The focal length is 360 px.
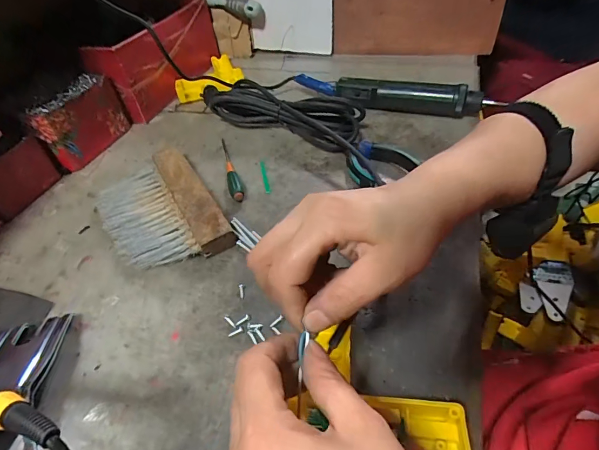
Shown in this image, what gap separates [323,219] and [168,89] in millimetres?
550

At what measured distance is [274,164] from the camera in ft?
1.572

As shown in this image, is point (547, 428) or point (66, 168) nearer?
point (547, 428)

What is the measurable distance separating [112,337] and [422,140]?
41.9cm

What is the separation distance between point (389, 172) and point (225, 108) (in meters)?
0.253

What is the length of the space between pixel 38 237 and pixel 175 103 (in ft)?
0.994

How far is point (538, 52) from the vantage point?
3.051ft

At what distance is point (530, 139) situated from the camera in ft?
0.828

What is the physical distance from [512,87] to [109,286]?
107.0 cm

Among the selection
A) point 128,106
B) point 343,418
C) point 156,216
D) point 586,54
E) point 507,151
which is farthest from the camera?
point 586,54

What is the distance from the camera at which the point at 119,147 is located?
53.7 cm

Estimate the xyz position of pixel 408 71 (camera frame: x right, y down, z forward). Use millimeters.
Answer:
(193, -272, 645)

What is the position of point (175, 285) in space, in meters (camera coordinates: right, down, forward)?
(-0.121, 0.060, 0.358)

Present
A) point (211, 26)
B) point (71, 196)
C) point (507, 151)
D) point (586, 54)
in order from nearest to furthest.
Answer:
point (507, 151) → point (71, 196) → point (211, 26) → point (586, 54)

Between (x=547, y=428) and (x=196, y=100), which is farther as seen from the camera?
(x=196, y=100)

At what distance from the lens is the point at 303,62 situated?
26.70 inches

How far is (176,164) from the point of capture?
455 millimetres

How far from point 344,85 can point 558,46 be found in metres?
0.760

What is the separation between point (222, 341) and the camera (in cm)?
31.3

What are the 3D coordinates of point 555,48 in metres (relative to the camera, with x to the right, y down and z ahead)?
(0.656, -0.452, 0.935)

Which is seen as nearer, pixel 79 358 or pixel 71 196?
pixel 79 358

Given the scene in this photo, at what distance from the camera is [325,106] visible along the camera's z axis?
1.555ft

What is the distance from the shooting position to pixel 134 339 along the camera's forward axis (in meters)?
0.322
